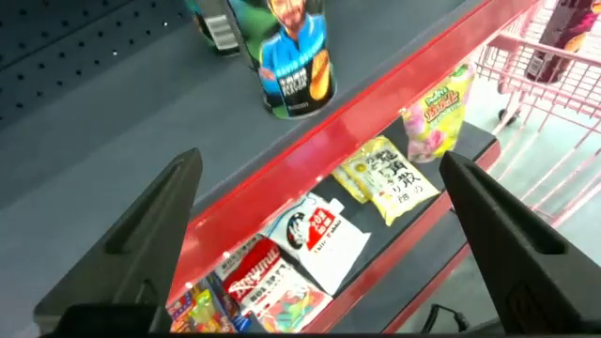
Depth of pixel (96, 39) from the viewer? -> about 37.7 centimeters
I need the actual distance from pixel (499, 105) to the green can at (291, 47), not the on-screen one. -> about 138.7 centimeters
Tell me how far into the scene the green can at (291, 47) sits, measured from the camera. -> about 20.4 centimeters
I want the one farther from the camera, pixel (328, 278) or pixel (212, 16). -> pixel (328, 278)
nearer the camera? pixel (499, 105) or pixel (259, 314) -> pixel (259, 314)
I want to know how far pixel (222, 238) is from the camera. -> about 22.2 centimeters
